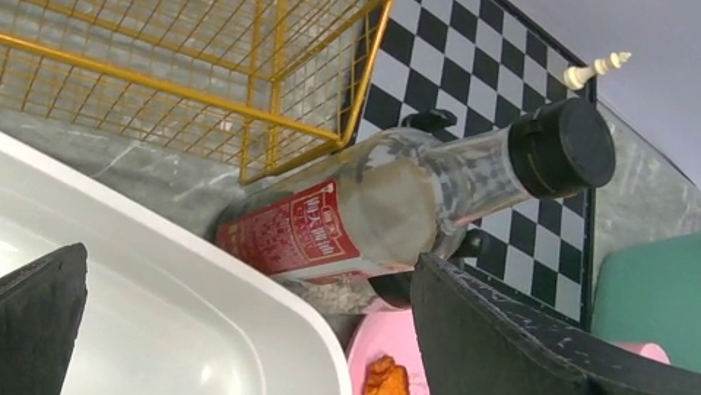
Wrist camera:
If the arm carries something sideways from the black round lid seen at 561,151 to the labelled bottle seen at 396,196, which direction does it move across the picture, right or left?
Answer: left
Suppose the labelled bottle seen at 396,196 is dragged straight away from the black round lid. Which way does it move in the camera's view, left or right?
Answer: left
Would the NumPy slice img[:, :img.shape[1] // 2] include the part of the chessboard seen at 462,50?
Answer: no
